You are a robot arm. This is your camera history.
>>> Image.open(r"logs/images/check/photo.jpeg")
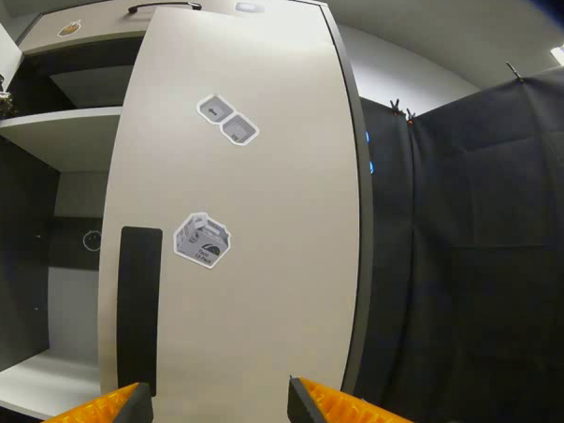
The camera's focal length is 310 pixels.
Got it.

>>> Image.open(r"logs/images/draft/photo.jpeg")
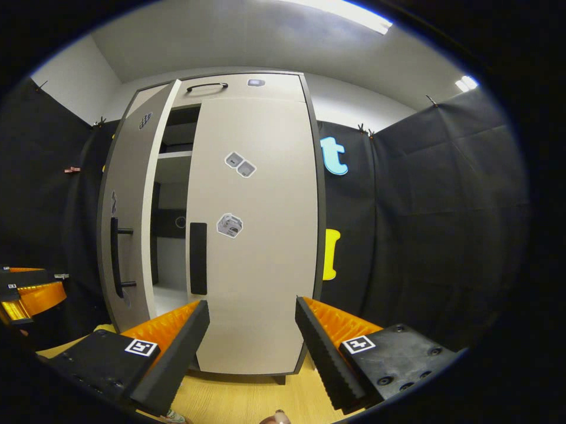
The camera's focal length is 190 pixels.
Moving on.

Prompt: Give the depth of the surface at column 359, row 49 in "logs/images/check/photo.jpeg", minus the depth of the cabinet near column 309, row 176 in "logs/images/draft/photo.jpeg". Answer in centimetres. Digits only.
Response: 121.1

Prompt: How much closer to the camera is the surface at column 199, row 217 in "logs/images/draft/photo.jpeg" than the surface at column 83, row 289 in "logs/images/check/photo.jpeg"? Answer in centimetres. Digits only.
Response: 16.7

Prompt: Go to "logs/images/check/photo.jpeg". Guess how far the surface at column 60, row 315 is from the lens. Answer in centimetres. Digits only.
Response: 42.4

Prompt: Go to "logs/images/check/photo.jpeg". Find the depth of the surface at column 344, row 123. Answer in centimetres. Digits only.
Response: 30.9

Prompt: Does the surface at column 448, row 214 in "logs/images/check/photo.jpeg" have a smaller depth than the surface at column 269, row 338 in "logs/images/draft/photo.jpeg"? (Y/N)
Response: N

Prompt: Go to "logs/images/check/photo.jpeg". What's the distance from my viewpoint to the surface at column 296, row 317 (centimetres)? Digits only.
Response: 25.4

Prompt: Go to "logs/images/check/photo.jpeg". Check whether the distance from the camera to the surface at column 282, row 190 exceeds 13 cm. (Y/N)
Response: Y

